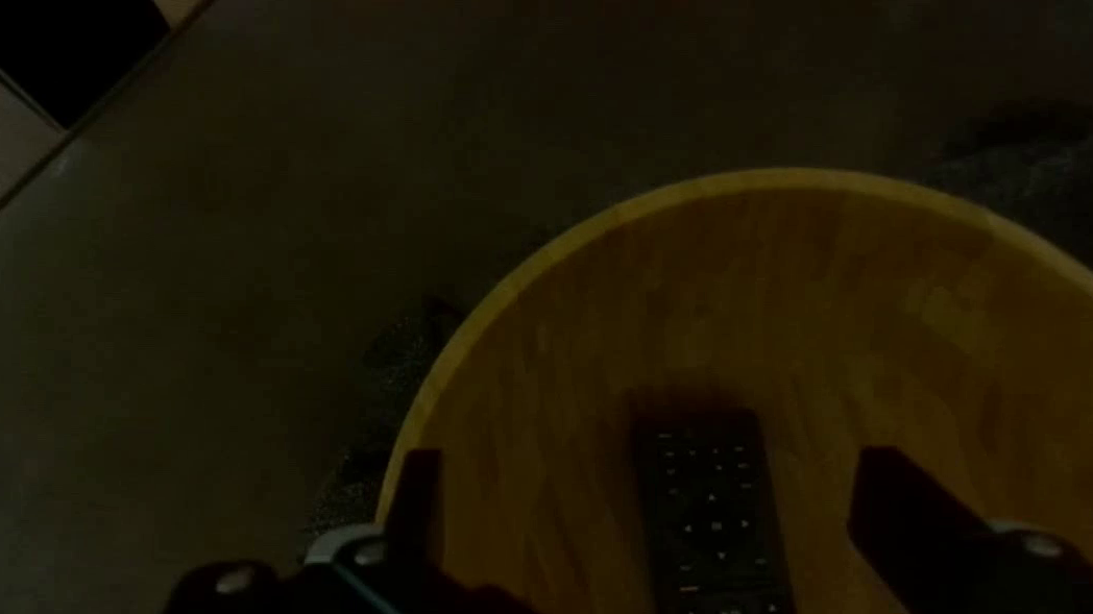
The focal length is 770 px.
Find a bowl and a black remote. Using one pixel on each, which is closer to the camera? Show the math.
Bowl: at (776, 180), depth ~ 24.9 cm
Black remote: at (713, 521), depth ~ 32.5 cm
Comparison: 24.9 < 32.5
Answer: bowl
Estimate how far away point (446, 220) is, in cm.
45.5
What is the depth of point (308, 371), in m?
0.439
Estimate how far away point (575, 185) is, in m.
0.461
